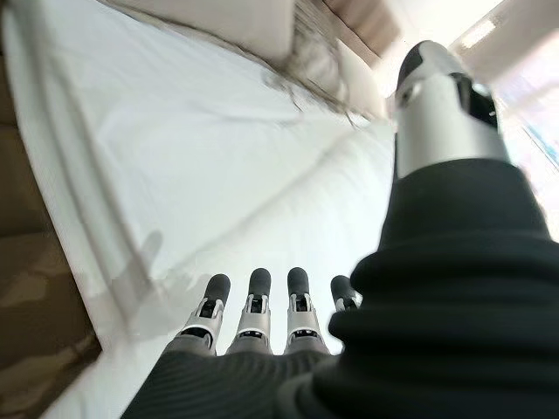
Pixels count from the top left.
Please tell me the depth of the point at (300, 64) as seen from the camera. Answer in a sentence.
It's roughly 95.5 cm from the lens.
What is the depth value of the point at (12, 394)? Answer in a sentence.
The point at (12, 394) sits about 30.9 cm away.
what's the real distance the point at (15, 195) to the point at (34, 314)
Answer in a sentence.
That's roughly 18.7 cm.
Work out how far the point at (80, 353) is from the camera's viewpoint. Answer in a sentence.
The camera is 36.3 cm from the point at (80, 353).
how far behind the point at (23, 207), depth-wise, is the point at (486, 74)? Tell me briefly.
by 172.5 cm
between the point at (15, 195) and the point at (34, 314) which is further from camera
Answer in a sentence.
My answer is the point at (15, 195).
